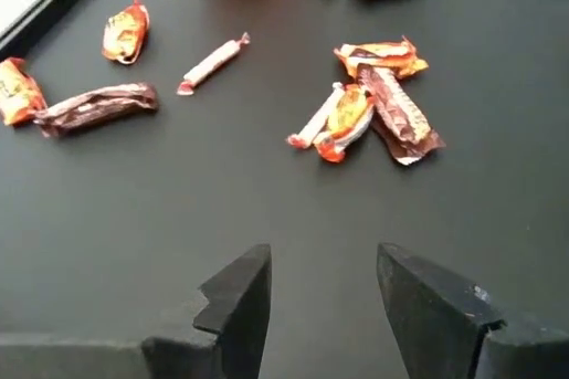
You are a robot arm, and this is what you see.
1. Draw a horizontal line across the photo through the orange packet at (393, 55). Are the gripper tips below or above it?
below
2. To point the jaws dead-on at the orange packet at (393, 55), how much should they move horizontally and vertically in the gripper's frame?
80 millimeters right, 69 millimeters up
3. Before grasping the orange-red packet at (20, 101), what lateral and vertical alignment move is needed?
247 millimeters left, 33 millimeters up
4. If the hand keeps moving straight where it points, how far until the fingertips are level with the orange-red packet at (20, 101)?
225 millimeters
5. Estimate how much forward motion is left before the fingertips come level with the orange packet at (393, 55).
243 millimeters
